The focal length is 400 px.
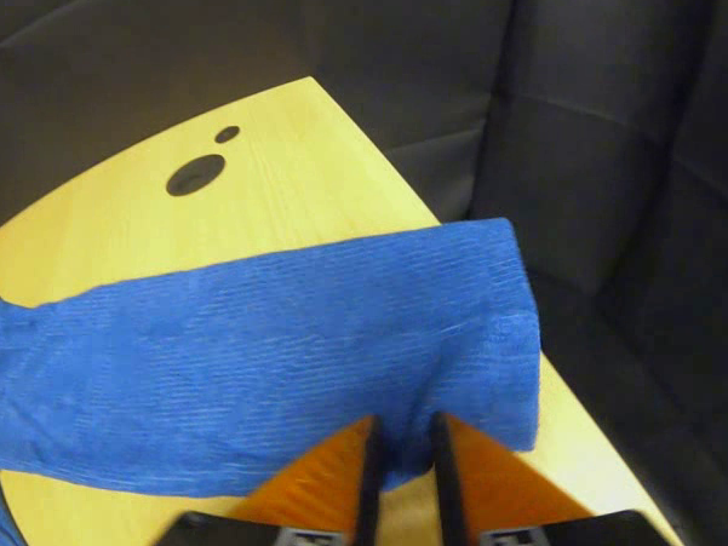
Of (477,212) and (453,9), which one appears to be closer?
(453,9)

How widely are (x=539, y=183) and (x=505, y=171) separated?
2.11 inches

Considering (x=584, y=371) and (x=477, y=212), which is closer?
(x=584, y=371)

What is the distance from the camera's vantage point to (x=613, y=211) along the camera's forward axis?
44.6 centimetres

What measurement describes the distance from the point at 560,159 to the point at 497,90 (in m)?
0.131

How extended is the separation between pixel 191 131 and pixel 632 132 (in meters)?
0.483

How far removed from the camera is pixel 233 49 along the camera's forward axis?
308mm

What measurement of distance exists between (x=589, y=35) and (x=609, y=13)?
0.136 ft

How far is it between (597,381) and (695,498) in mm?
283

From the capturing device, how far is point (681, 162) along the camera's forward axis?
32.8 cm

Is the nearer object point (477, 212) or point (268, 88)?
point (268, 88)

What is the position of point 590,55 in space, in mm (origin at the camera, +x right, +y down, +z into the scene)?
(237, -274, 308)

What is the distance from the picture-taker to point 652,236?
0.422 metres

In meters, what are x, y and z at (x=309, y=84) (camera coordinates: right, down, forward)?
(-0.060, -0.216, 0.350)

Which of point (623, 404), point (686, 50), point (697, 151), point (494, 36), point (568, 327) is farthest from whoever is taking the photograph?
point (568, 327)

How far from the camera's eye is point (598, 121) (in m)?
0.367

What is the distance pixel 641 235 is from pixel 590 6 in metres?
0.352

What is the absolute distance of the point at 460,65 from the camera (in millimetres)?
402

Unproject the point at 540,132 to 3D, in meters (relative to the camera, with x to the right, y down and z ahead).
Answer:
(0.220, -0.205, 0.428)

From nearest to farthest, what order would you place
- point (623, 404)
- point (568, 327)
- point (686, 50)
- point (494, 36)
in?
point (686, 50), point (494, 36), point (623, 404), point (568, 327)

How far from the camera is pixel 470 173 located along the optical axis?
1.896ft

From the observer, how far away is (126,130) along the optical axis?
0.340 m

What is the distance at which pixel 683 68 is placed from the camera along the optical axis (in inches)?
9.71
